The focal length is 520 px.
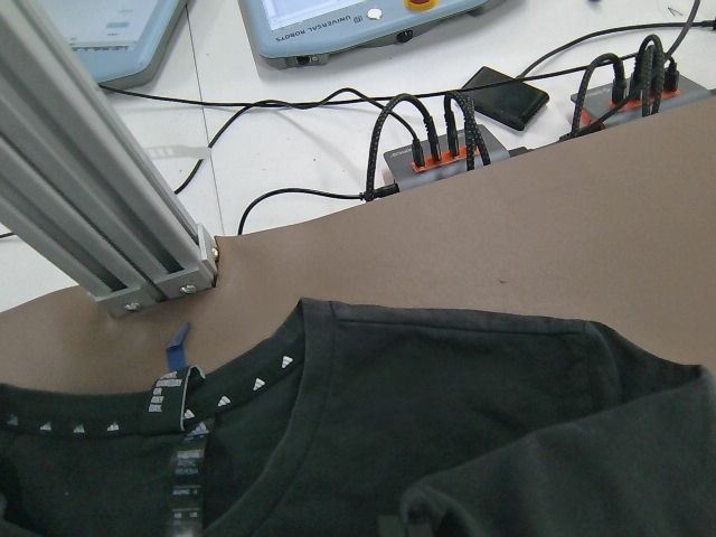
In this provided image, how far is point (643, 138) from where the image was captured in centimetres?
32.2

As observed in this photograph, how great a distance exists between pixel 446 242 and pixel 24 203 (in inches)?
8.32

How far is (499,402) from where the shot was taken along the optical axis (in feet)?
0.819

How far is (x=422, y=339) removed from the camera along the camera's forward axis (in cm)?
26.7

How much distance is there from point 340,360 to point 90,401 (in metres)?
0.137

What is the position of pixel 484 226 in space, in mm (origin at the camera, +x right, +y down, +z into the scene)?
(74, -24, 305)

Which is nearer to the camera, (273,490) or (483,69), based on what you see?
(273,490)

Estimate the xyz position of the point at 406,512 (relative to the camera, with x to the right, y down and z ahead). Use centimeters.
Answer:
(1.6, 8.5, 17.8)

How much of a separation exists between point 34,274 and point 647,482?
49.1cm

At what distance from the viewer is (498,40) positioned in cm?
53.4

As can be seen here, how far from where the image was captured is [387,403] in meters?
0.257

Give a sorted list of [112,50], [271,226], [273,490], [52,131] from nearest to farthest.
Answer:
[52,131] < [273,490] < [271,226] < [112,50]

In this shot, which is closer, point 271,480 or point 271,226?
point 271,480

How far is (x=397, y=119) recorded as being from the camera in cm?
49.7

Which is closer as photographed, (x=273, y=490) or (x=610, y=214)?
(x=273, y=490)

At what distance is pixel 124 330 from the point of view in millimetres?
297

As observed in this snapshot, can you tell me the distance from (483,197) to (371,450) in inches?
6.40

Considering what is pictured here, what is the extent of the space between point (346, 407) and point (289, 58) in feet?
1.352

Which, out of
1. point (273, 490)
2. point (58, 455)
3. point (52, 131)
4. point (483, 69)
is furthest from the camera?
point (483, 69)

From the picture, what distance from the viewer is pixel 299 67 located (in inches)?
21.79

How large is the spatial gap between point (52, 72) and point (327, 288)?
0.169 metres

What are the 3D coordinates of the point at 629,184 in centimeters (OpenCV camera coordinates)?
(16.0, -4.9, 30.7)

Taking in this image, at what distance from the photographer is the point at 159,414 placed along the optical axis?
0.265 metres
